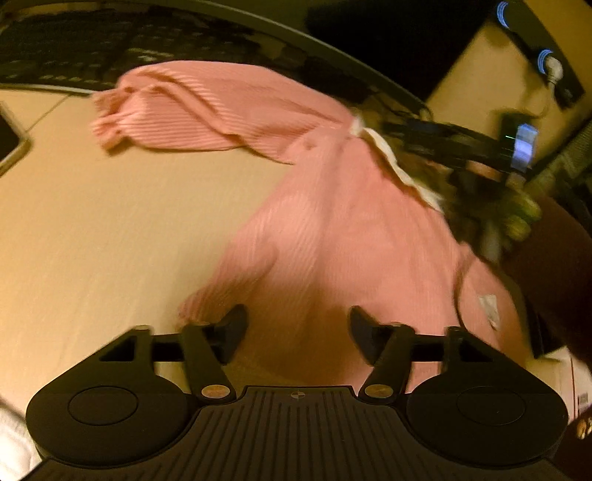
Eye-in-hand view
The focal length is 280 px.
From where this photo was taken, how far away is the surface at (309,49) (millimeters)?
213
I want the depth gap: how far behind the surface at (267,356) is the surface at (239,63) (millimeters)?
81
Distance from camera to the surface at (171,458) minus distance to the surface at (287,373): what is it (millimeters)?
-114
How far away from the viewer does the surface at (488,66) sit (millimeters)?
318
